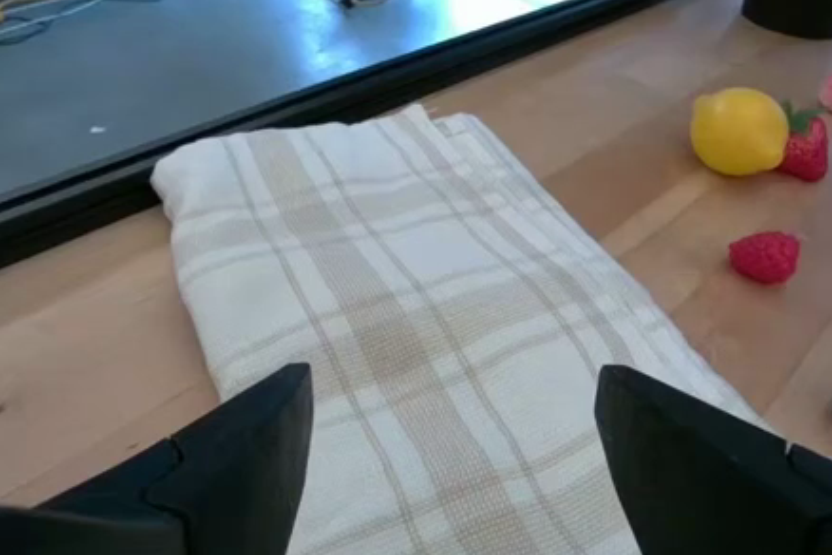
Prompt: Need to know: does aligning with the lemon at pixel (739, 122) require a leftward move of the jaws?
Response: no

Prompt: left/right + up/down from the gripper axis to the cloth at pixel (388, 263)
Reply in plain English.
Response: You'd move 0.6 inches left and 0.8 inches down.

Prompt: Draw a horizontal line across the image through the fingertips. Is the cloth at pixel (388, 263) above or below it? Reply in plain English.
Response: In the image, the cloth at pixel (388, 263) is above the fingertips.

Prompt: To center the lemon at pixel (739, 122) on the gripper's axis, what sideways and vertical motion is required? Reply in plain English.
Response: Shift 6.7 inches right and 1.0 inches up.

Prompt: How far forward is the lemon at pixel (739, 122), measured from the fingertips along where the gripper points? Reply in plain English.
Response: 9.3 inches ahead.

